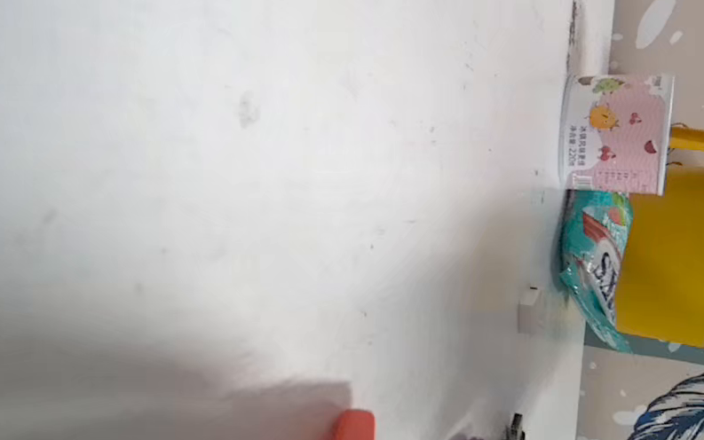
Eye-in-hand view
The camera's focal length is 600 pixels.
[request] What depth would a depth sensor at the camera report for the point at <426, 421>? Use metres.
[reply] 0.194 metres
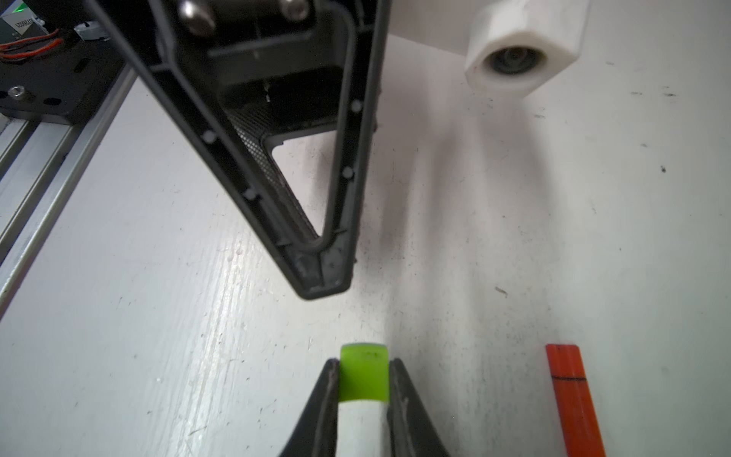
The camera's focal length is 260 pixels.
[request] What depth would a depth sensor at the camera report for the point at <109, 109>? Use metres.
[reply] 0.194 metres
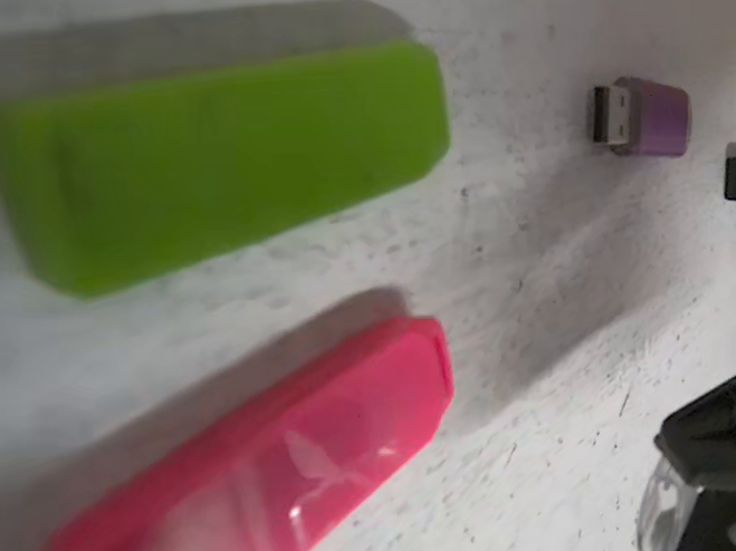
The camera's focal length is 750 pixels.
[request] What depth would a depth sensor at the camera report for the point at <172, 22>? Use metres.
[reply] 0.096 metres
